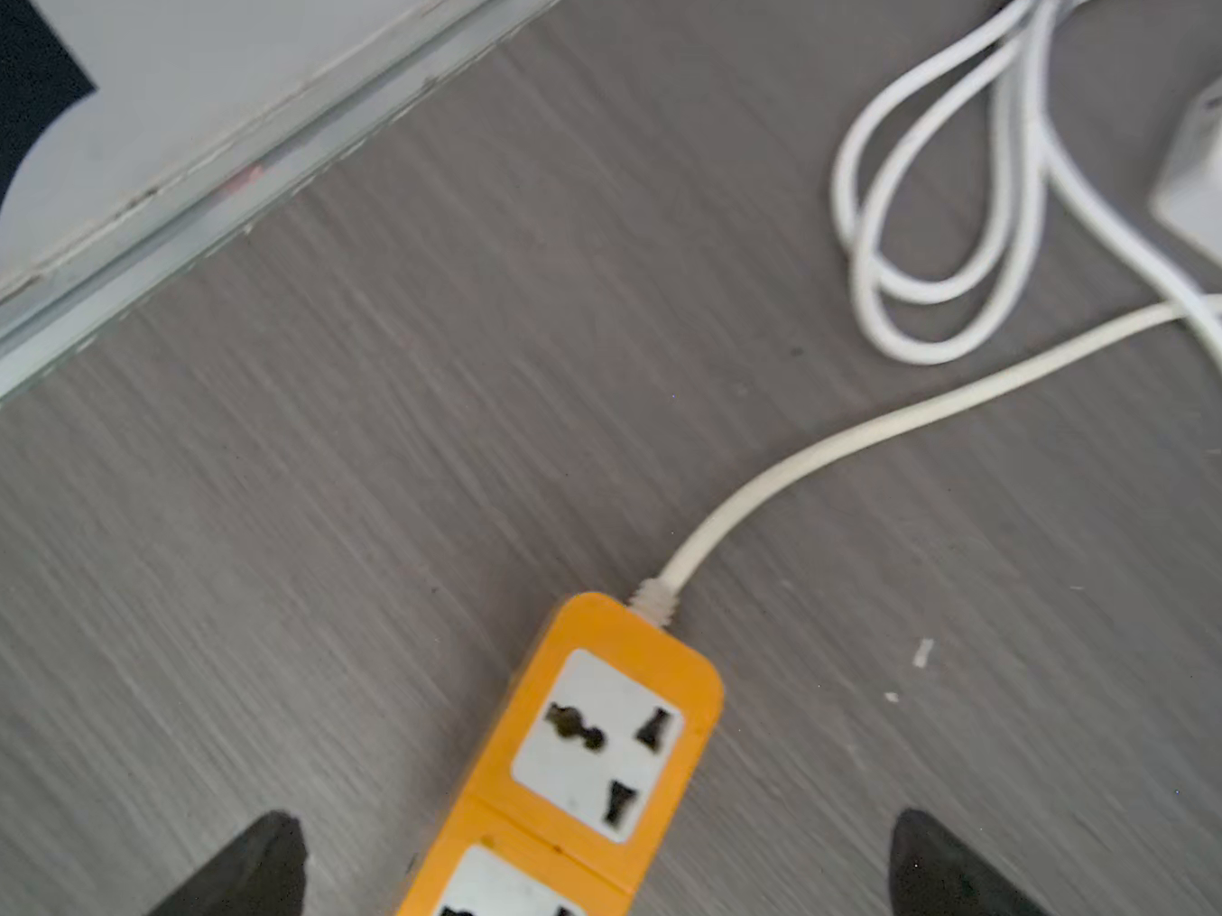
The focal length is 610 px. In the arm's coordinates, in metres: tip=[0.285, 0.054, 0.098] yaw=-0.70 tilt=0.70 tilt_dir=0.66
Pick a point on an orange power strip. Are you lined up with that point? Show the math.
Orange power strip: pixel (599, 747)
Going straight down, the gripper lands at: (545, 782)
Offset right in the picture ≈ 0.014 m
Offset up in the picture ≈ 0.007 m
Picture right, in the arm's axes = (cos(yaw), sin(yaw)) = (cos(-0.70), sin(-0.70)) = (0.765, -0.644)
Picture up, in the arm's axes = (-sin(yaw), cos(yaw)) = (0.644, 0.765)
Move = offset right × picture right + offset up × picture up = 0.014 × (0.765, -0.644) + 0.007 × (0.644, 0.765) = (0.015, -0.004) m
New position = tip + move = (0.285, 0.054) + (0.015, -0.004) = (0.300, 0.050) m
Length of the move = √(0.015² + (-0.004)²) = 0.016 m
Lined up (within 0.02 m)? 0.016 < 0.02, so yes
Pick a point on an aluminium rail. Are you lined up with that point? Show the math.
Aluminium rail: pixel (72, 297)
Going straight down, the gripper lands at: (545, 782)
Offset right in the picture ≈ -0.144 m
Offset up in the picture ≈ 0.129 m
Picture right, in the arm's axes = (cos(yaw), sin(yaw)) = (cos(-0.70), sin(-0.70)) = (0.765, -0.644)
Picture up, in the arm's axes = (-sin(yaw), cos(yaw)) = (0.644, 0.765)
Move = offset right × picture right + offset up × picture up = -0.144 × (0.765, -0.644) + 0.129 × (0.644, 0.765) = (-0.027, 0.191) m
New position = tip + move = (0.285, 0.054) + (-0.027, 0.191) = (0.258, 0.245) m
Length of the move = √((-0.027)² + 0.191²) = 0.193 m
Lined up (within 0.02 m)? 0.193 ≥ 0.02, so no
